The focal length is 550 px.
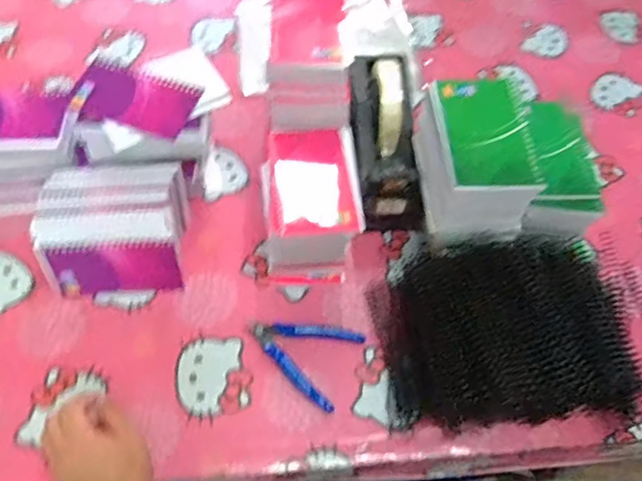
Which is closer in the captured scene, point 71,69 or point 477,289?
point 477,289

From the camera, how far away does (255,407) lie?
1.779 feet

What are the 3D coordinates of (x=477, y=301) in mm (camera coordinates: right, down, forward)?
(166, 65, 594)

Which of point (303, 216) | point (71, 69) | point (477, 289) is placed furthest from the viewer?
point (71, 69)

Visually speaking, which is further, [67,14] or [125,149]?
[67,14]

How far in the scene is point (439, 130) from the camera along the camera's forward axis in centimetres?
52.4

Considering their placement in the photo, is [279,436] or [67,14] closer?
[279,436]

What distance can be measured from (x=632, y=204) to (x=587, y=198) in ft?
0.572

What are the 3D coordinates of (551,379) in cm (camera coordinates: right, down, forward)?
(23.3, 14.1, 56.3)

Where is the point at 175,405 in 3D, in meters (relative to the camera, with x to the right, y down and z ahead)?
(-0.143, 0.161, 0.538)

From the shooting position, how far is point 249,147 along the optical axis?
2.311 ft

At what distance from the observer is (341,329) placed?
0.582 meters

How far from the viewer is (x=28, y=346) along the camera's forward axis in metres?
0.560

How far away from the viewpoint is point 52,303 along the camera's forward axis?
583 millimetres

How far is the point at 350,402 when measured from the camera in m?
0.551

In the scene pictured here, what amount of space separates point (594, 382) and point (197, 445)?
0.396 meters

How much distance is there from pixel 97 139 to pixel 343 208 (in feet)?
0.859

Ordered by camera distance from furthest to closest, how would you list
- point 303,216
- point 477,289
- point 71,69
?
1. point 71,69
2. point 477,289
3. point 303,216

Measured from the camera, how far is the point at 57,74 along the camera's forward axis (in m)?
0.757

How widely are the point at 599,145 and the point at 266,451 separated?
1.967 ft

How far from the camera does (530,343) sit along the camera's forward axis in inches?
22.51

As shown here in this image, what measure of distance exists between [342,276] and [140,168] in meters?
0.248

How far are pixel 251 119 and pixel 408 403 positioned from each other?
41.2 cm
